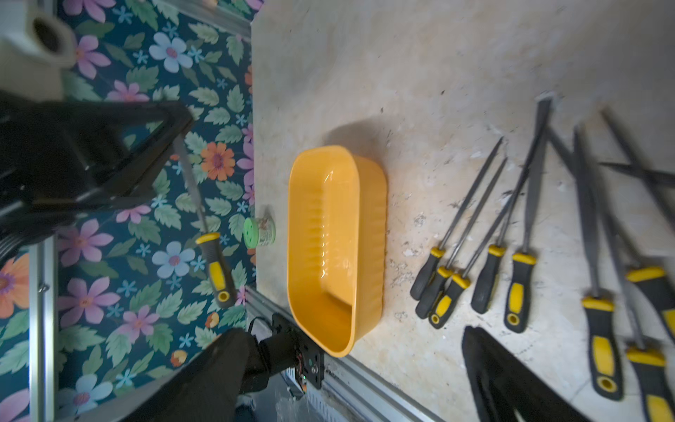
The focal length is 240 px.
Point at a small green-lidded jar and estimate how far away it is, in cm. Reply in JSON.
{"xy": [258, 227], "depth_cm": 54.1}
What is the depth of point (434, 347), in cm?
26.5
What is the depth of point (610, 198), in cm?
16.4
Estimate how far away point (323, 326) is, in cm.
35.2
